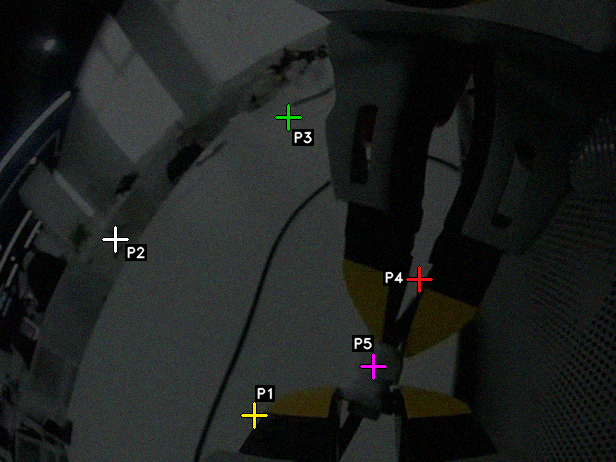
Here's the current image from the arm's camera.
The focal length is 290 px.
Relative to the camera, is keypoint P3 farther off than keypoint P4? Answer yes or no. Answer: Yes
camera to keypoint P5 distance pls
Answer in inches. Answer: 4.0
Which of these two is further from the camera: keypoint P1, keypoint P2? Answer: keypoint P2
